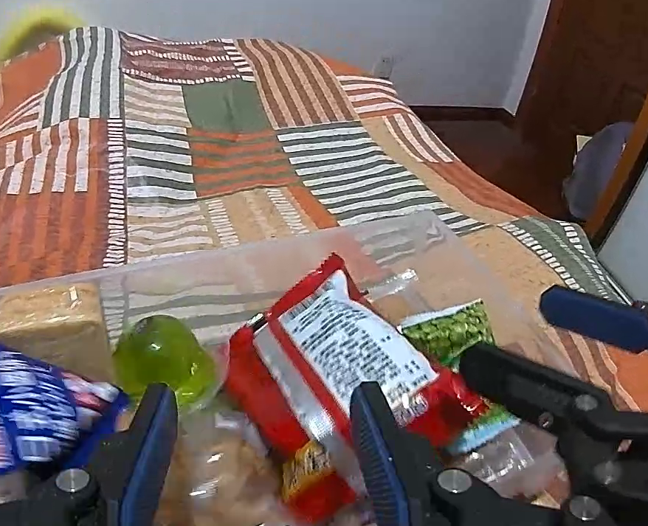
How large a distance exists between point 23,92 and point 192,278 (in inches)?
20.11

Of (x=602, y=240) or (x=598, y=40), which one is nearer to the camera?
(x=602, y=240)

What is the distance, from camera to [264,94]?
605 millimetres

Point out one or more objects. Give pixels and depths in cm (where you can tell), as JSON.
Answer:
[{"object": "tan cracker block", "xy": [52, 319], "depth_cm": 15.9}, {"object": "clear plastic bin", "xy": [413, 238]}, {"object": "red packet", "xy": [339, 349], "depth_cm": 18.4}, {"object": "green pea packet", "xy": [457, 327], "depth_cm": 20.5}, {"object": "blue packet", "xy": [15, 408]}, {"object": "green jelly cup", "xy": [162, 356]}]

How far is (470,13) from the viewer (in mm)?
1740

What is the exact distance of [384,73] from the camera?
1799 millimetres

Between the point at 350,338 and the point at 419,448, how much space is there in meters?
0.10

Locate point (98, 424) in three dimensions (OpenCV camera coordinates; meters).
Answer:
(-0.078, 0.057, 0.137)

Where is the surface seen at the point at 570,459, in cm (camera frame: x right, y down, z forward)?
(6.4, 4.8, 9.5)

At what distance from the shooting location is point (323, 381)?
6.92 inches

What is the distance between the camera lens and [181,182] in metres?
0.47

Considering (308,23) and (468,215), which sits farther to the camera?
(308,23)

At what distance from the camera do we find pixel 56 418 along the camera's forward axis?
125mm

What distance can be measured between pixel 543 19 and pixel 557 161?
715 millimetres

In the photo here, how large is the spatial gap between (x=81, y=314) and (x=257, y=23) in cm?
151.3

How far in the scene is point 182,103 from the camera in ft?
1.79

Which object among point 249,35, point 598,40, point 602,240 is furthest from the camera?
point 598,40

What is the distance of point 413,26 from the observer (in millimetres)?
1685
